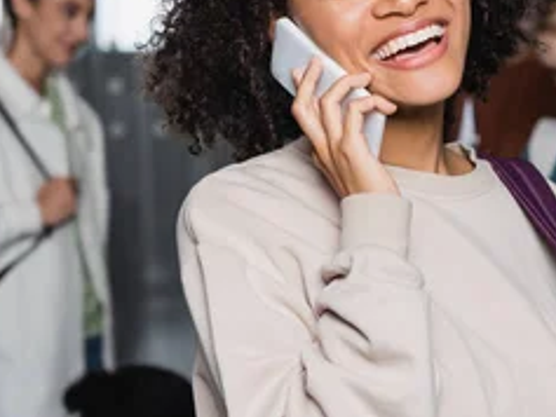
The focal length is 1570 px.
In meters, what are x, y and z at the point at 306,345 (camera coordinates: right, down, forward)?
(0.02, 0.12, 1.44)

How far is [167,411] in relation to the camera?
3091mm

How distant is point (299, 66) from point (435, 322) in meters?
0.28

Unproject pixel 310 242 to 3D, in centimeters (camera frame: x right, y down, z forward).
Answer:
(3, 3, 150)

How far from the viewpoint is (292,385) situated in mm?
1400

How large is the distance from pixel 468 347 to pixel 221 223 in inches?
10.1

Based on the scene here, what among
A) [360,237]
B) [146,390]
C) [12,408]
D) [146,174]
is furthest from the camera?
[146,174]

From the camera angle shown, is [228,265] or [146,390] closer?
[228,265]

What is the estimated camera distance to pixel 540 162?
387cm

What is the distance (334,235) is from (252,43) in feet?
0.96

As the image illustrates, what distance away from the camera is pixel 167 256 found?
10003 mm

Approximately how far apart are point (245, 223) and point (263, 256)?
1.6 inches

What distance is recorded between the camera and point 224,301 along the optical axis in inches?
56.6

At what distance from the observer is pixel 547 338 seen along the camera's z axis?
60.9 inches

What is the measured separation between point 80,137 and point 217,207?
311 centimetres

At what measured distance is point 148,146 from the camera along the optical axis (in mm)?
9772

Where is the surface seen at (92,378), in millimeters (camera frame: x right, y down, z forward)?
(-369, 339, 3125)

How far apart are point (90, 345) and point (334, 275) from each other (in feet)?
9.74

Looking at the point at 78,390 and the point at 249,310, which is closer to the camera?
the point at 249,310

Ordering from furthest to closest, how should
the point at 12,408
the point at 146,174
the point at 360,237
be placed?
the point at 146,174 → the point at 12,408 → the point at 360,237

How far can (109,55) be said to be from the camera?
9700 millimetres

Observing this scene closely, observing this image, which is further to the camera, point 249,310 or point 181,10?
point 181,10

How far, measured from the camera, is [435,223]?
1.57 m
